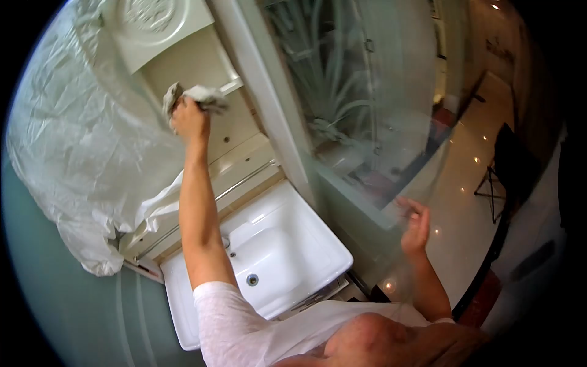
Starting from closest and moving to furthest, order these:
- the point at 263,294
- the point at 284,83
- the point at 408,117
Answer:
1. the point at 284,83
2. the point at 263,294
3. the point at 408,117

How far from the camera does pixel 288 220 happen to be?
80.3cm

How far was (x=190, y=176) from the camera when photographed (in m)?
0.331

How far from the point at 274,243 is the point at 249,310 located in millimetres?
598

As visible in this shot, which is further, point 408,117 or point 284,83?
point 408,117

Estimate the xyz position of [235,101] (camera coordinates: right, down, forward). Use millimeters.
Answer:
(-176, -283, 579)

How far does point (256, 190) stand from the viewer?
84.0 cm

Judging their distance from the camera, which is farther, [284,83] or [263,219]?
[263,219]

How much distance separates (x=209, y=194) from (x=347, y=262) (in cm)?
49.8

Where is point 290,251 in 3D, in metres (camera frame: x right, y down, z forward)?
(0.015, 0.292, 0.780)

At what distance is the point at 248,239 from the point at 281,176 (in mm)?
336

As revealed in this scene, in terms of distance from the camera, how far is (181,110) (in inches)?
13.40

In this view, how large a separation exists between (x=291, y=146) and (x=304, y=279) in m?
0.496

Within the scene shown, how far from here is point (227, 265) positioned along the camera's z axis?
296 mm

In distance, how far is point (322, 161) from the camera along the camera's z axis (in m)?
0.858

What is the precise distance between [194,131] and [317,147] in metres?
0.583

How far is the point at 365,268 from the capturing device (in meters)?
1.063

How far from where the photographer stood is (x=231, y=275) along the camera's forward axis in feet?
0.935

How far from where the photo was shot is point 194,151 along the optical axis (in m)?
0.342

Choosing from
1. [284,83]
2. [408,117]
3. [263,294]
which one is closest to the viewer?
[284,83]

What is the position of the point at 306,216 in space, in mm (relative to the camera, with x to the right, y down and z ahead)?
(78, 131, 758)

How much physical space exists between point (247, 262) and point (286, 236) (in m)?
0.250

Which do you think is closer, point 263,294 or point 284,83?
point 284,83
